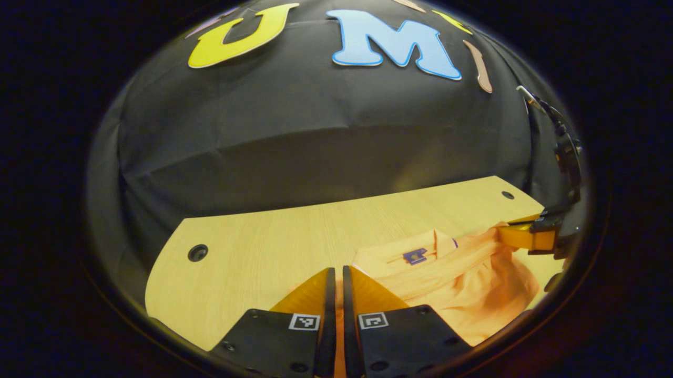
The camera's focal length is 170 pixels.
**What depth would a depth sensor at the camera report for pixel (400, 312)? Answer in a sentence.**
In camera coordinates, pixel (400, 312) has a depth of 2.4in.

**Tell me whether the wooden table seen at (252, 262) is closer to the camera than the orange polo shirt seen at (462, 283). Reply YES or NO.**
NO

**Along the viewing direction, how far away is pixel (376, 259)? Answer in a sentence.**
The image puts pixel (376, 259) at a depth of 9.0in.

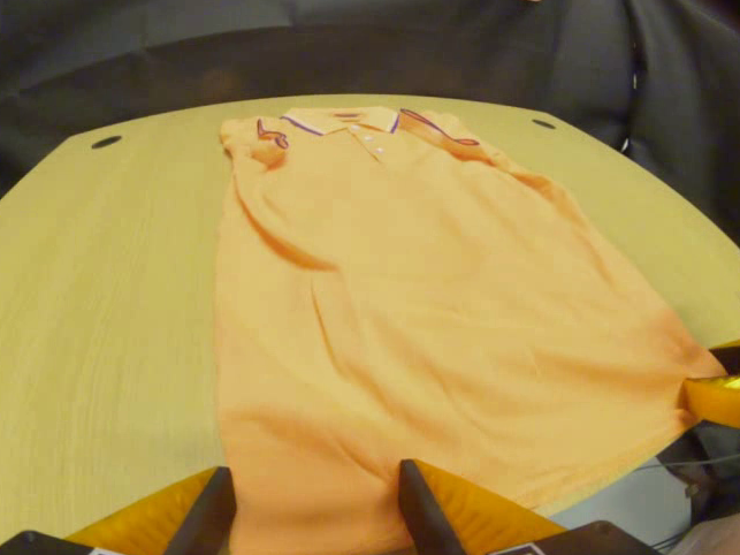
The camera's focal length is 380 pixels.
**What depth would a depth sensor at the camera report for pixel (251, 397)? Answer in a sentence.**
In camera coordinates, pixel (251, 397) has a depth of 6.3in.

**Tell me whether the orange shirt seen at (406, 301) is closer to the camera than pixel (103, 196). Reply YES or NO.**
YES

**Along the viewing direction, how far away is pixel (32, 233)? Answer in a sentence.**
The image puts pixel (32, 233) at a depth of 10.5in.

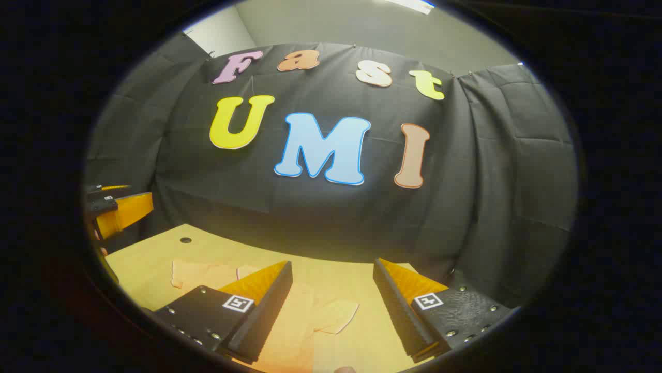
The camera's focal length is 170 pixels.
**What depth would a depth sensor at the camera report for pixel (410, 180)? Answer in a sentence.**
In camera coordinates, pixel (410, 180) has a depth of 25.0in.

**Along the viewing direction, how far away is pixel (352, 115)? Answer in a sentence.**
The image puts pixel (352, 115) at a depth of 24.3in.

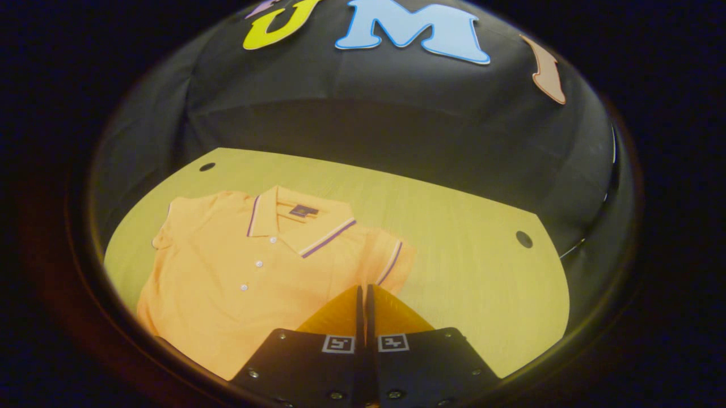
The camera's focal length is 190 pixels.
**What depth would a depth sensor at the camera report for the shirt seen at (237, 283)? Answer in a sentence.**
In camera coordinates, the shirt seen at (237, 283) has a depth of 6.4in.

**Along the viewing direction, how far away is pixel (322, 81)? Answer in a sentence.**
The image puts pixel (322, 81) at a depth of 12.5in.

